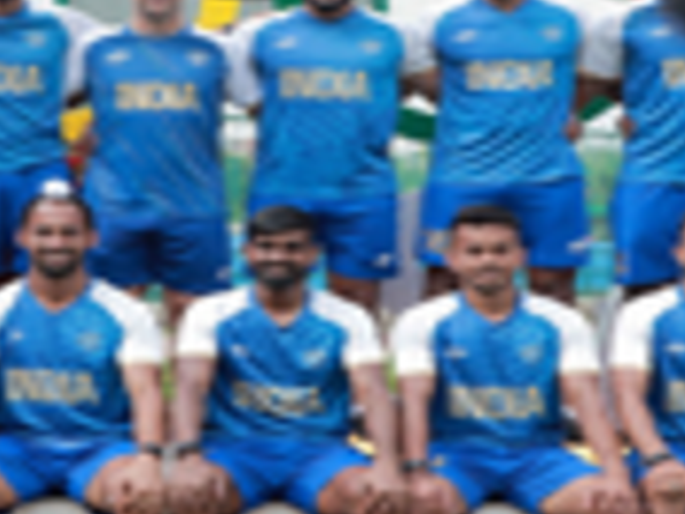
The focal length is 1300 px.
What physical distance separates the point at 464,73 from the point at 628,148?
24.6 inches

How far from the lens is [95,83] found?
178 inches

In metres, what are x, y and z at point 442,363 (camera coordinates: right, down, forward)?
(0.28, 0.31, 3.91)

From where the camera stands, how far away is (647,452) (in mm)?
3724

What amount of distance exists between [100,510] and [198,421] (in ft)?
1.24

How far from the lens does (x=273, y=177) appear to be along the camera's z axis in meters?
4.58

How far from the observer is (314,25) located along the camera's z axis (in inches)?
181

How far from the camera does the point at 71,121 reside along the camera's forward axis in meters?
6.01

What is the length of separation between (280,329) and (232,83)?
1.21 meters

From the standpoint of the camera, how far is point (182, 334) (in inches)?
150

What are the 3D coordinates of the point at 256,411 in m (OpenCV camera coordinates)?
(-0.26, 0.45, 3.84)

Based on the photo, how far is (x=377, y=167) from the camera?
4603 mm

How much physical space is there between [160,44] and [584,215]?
160 centimetres

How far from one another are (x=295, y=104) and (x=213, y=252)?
1.93ft

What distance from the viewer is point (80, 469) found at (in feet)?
12.3

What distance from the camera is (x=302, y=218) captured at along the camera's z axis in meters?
3.78

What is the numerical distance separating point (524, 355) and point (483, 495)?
43 centimetres

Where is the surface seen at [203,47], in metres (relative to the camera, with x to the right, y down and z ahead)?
(-0.50, -0.74, 4.54)
